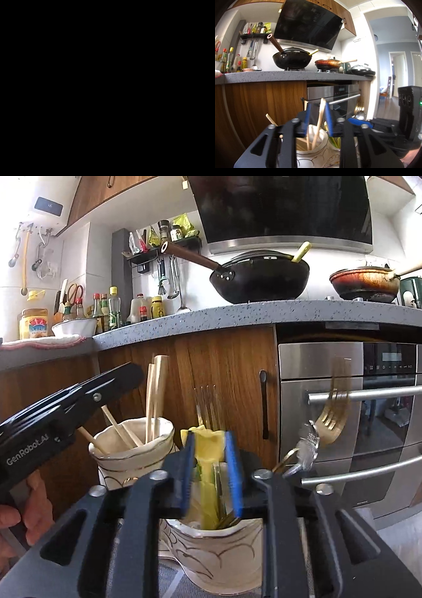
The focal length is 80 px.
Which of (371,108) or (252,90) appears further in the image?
(371,108)

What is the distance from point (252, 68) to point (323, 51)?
1015 mm

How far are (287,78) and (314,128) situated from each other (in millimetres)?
263

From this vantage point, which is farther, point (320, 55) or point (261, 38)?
point (320, 55)

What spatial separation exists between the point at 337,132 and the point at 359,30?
61.25 inches

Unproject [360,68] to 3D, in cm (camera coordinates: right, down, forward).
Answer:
(50.8, -20.2, 85.6)

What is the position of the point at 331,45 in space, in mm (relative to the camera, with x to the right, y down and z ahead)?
(192, -627, 1121)

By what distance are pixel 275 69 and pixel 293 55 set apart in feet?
1.421

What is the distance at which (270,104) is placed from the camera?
324mm

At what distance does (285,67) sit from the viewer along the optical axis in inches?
23.52

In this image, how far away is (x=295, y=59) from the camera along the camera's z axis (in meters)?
0.550

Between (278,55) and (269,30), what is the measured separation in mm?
505

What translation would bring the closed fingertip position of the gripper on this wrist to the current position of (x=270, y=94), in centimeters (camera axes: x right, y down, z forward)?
(-22.6, 0.9, 19.1)

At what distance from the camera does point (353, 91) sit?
2.346 ft

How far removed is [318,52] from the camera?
3.761ft

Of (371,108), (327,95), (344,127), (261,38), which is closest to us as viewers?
(344,127)

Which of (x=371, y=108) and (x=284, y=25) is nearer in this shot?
(x=284, y=25)

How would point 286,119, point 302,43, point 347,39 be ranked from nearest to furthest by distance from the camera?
point 286,119
point 302,43
point 347,39

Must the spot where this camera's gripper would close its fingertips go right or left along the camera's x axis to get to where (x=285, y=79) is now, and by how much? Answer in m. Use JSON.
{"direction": "left", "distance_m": 0.150}

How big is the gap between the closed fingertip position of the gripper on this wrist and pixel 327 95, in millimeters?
402

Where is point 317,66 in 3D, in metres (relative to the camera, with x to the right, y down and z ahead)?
(-0.019, -0.225, 0.911)

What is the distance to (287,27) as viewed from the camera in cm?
67.8

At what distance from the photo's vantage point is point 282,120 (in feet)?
1.175

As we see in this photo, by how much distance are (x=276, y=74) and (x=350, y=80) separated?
727 mm

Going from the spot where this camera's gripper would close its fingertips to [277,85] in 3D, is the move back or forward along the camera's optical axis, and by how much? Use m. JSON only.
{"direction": "forward", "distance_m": 0.209}

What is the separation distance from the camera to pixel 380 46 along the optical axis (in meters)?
2.398

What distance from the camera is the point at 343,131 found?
0.068 metres
